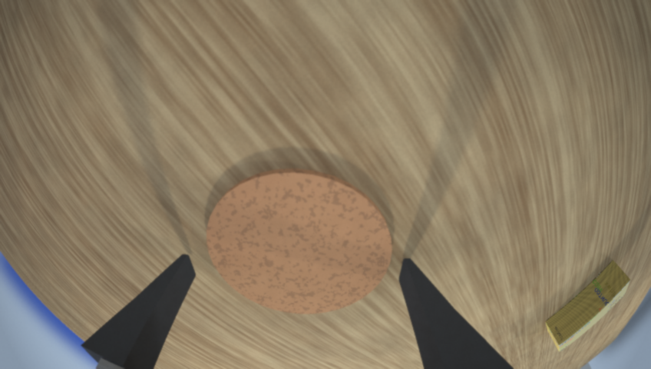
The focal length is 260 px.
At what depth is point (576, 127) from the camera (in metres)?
0.09

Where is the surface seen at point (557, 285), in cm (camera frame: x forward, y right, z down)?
(14.5, 19.8, 8.6)

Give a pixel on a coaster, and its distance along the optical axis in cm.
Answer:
[299, 241], 11.1 cm

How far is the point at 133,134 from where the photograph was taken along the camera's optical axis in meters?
0.09

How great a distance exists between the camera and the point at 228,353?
0.17m

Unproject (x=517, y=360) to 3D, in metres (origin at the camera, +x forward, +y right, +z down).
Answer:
(0.218, 0.253, 0.232)

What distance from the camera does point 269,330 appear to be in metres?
0.15

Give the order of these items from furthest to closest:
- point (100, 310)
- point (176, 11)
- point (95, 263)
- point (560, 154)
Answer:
point (100, 310), point (95, 263), point (560, 154), point (176, 11)

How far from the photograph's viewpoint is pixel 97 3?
0.06 meters

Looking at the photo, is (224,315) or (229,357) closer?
(224,315)

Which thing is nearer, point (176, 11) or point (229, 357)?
point (176, 11)

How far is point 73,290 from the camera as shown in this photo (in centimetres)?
15.8

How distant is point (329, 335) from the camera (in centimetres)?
15.4

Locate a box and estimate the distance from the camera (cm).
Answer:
(583, 304), 14.6 cm

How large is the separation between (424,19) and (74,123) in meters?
0.17

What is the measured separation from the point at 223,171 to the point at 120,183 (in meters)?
0.06

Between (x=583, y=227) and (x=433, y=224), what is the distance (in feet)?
0.44

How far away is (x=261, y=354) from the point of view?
0.17m

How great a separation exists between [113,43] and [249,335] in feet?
0.63
